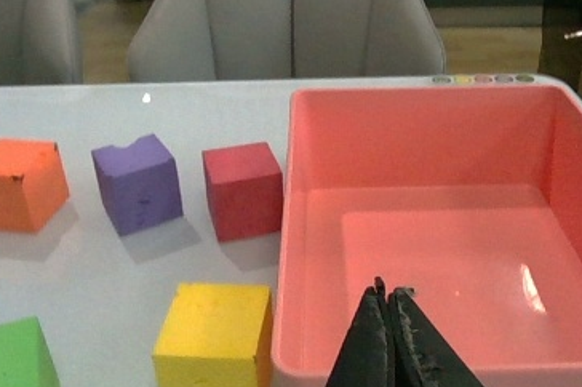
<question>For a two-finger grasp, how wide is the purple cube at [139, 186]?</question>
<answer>6.7 cm</answer>
